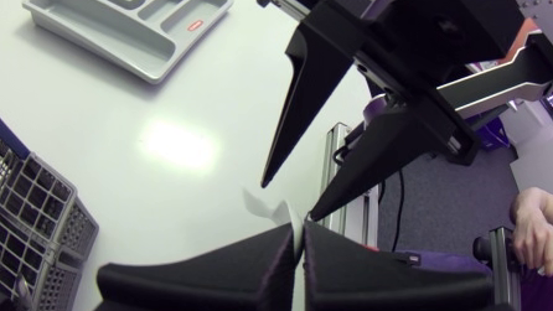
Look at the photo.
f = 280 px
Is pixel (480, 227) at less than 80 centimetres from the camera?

No

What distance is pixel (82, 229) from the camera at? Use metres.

0.226 metres

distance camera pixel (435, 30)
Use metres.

0.101 metres

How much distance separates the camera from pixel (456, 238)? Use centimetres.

159.3 centimetres

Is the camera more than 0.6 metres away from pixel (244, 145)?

No

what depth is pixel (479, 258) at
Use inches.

27.6 inches

